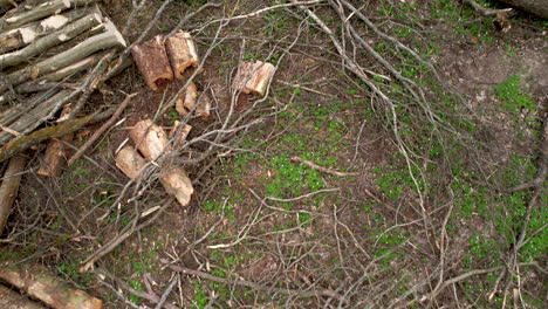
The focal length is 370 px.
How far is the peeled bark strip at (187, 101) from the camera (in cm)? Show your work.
Edges: (196, 86), (176, 110)
Physical size: about 32.4 cm
Size in the image = sqrt((196 - 176)^2 + (110 - 86)^2) = 31 px
Depth = focal length * physical size / size in the image = 370 * 32.4 / 31 = 386.7 cm
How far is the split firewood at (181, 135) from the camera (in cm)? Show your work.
Edges: (183, 123), (173, 146)
Physical size: about 24.8 cm
Size in the image = sqrt((183 - 173)^2 + (146 - 123)^2) = 25 px
Depth = focal length * physical size / size in the image = 370 * 24.8 / 25 = 367.0 cm
